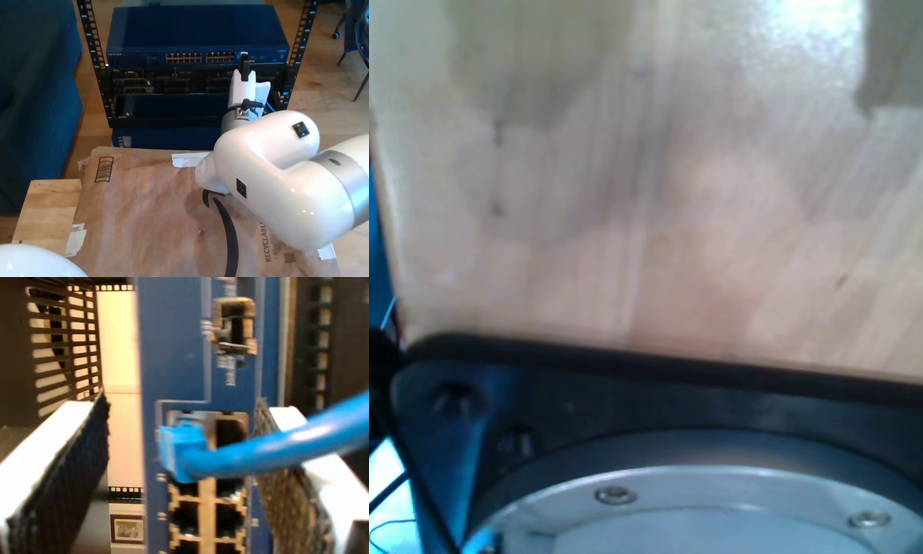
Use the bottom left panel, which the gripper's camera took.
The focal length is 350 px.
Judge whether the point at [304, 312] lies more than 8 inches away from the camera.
Nope.
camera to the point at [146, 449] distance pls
12.5 centimeters.
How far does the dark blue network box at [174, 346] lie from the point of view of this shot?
11.1 centimeters.
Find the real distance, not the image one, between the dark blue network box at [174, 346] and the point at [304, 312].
4.0 centimeters.
